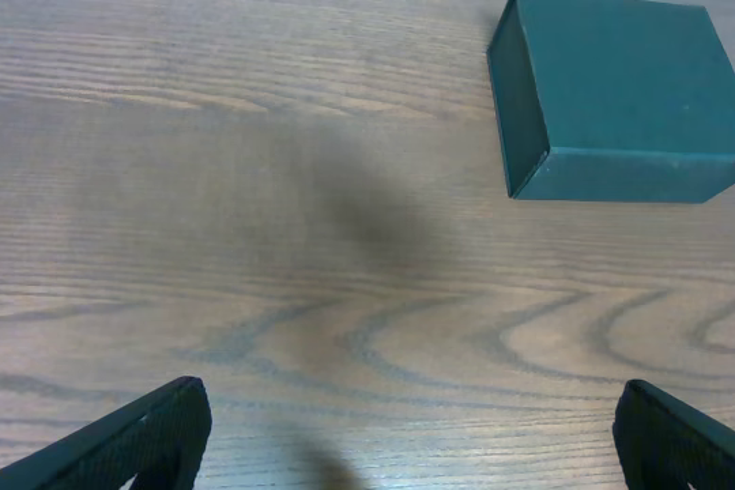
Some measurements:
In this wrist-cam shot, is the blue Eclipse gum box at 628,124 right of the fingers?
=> yes
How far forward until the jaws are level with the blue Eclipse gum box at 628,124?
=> 0.294 m
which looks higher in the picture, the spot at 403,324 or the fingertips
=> the spot at 403,324
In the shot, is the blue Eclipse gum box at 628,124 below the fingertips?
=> no
